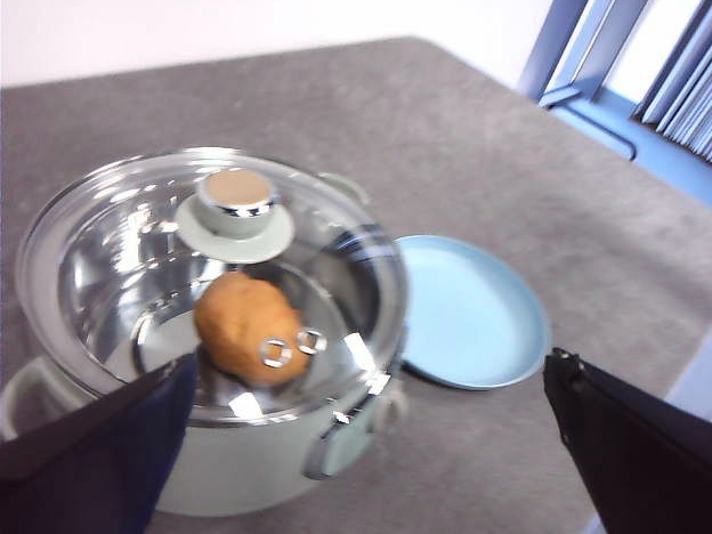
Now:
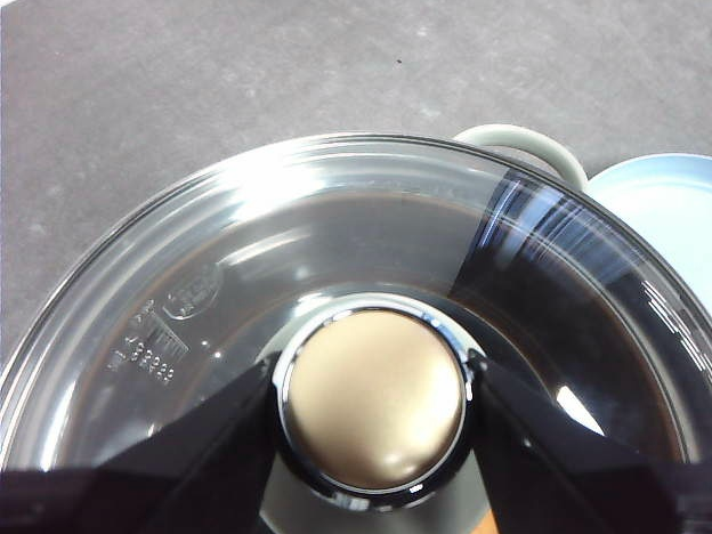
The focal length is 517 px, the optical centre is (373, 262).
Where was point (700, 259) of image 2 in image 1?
[452, 293]
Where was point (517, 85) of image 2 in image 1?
[365, 192]
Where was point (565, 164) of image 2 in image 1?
[360, 194]
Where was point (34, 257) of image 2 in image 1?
[18, 221]
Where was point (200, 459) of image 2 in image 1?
on the gripper
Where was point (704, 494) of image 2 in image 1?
on the gripper
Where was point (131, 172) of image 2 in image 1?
hidden
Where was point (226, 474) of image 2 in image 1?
on the gripper
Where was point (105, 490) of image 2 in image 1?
on the gripper
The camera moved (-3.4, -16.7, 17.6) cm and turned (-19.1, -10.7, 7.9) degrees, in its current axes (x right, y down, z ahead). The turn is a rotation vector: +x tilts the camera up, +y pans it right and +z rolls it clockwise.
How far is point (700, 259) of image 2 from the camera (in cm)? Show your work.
In image 1: (452, 293)
Lens distortion: small
Without the rotation = (452, 293) rotated by (19.1, 10.7, -7.9) degrees = (552, 94)
Parallax in y = 94 − 259 = -165 px
Pixels from centre = 94 − 262 = -168 px
Depth = (focal length × move down − pixels from centre × move ahead) ÷ parallax = (517 × (-16.7) − (-168) × 17.6) ÷ (-165) = (-8633.9 − (-2956.8)) ÷ (-165) = -5677.1 ÷ (-165) = 34.4 cm
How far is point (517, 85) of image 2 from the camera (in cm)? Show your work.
In image 1: (365, 192)
Lens distortion: small
Without the rotation = (365, 192) rotated by (19.1, 10.7, -7.9) degrees = (444, -7)
Parallax in y = -7 − 85 = -92 px
Pixels from centre = -7 − 262 = -269 px
Depth = (focal length × move down − pixels from centre × move ahead) ÷ parallax = (517 × (-16.7) − (-269) × 17.6) ÷ (-92) = (-8633.9 − (-4734.4)) ÷ (-92) = -3899.5 ÷ (-92) = 42.4 cm
